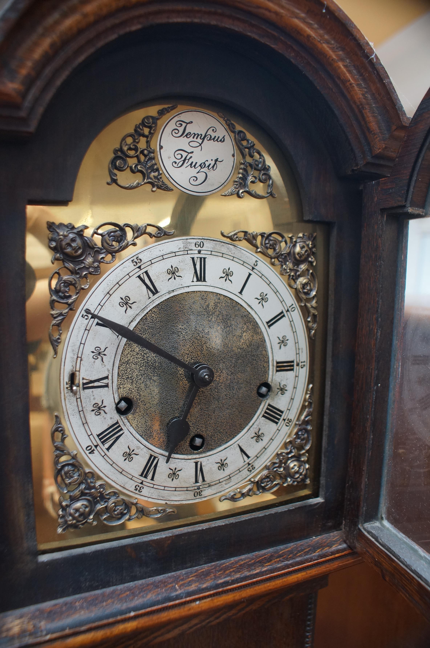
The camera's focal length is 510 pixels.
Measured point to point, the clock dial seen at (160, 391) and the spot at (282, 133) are 0.21 metres apart.
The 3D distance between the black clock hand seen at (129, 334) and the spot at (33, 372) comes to 0.07 metres.
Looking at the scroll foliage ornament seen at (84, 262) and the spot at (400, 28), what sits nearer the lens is the scroll foliage ornament seen at (84, 262).
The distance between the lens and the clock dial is 0.37 metres.
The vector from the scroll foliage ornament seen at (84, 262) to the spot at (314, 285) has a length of 0.18 metres.
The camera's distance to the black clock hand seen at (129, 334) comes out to 0.36 metres.
